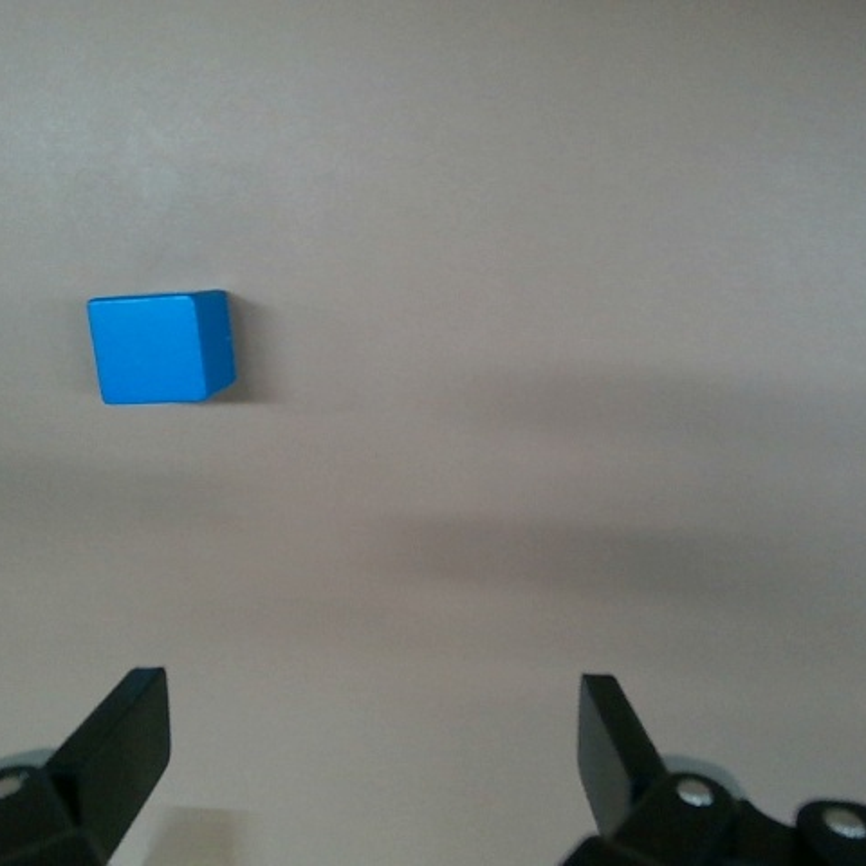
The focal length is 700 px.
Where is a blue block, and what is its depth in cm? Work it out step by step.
Position in the image: (163, 347)
Endpoints: (95, 352), (232, 344)
Apparent span = √((232 - 95)² + (352 - 344)²) = 137 px
Real span ≈ 6.3 cm
Distance = focal length · real span / apparent span = 700 · 6.3 / 137 = 32.2 cm
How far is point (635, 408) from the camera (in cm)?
36.7
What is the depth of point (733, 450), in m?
0.371
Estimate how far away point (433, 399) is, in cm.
36.6
